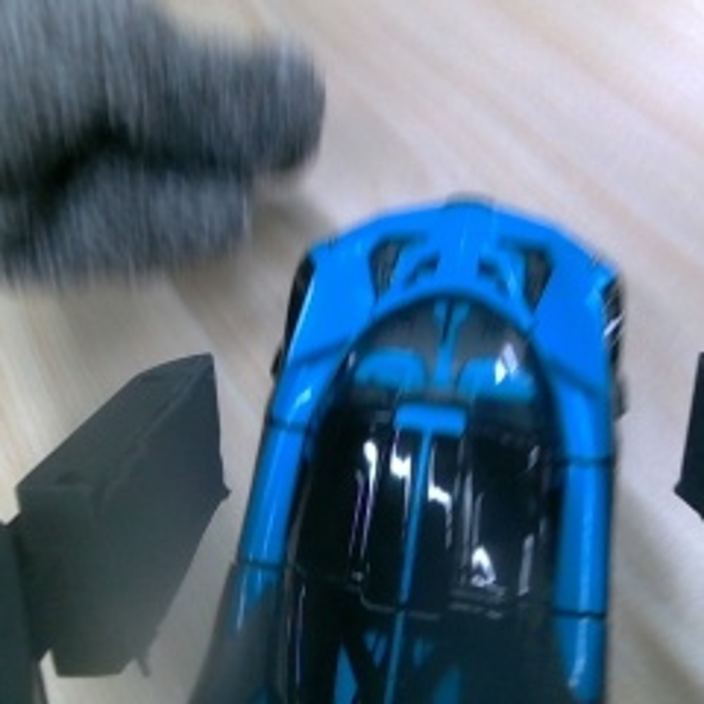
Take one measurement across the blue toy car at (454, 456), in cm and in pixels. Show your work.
True size ≈ 6.1 cm
Edges: (262, 445), (610, 466)
Size in the image = √((610 - 262)² + (466 - 445)²) = 349 px
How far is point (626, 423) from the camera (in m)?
0.135
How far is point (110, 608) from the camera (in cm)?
6.2
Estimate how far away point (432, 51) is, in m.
0.194
